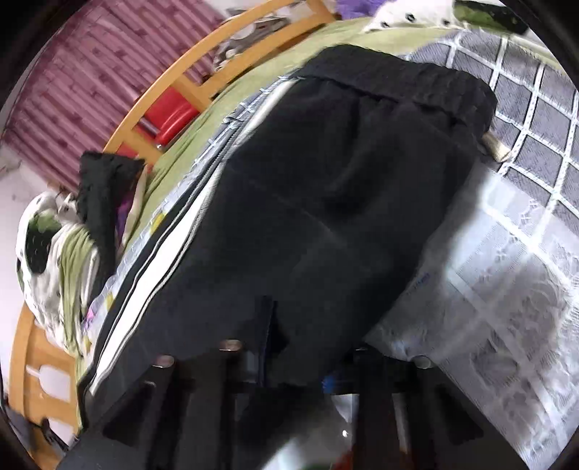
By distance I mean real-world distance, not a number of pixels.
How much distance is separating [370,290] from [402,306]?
0.021m

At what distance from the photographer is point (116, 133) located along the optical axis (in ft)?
1.819

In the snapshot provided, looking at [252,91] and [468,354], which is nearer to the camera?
[468,354]

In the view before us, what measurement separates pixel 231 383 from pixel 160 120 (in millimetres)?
2054

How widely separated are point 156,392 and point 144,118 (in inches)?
85.04

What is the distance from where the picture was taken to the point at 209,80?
0.616 meters

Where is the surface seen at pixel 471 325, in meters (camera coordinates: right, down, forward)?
(0.076, 0.034, 0.068)

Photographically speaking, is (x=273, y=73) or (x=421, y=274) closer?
(x=421, y=274)

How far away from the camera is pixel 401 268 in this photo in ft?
0.286

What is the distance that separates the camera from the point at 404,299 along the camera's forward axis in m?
0.092

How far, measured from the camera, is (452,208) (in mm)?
93

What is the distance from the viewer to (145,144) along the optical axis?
64.8 cm

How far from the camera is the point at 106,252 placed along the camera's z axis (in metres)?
0.456

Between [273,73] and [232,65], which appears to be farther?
[232,65]

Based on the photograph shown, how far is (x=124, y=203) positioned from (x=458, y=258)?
0.724 metres

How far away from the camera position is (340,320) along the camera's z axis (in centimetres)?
8.8

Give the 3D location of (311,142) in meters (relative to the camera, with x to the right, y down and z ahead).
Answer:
(0.010, -0.063, 0.124)

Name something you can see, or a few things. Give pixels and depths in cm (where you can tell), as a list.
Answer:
- red chair (170, 116): 140.7 cm
- pants (344, 217)
- wooden bed rail (193, 93): 61.8 cm
- black garment (105, 181)
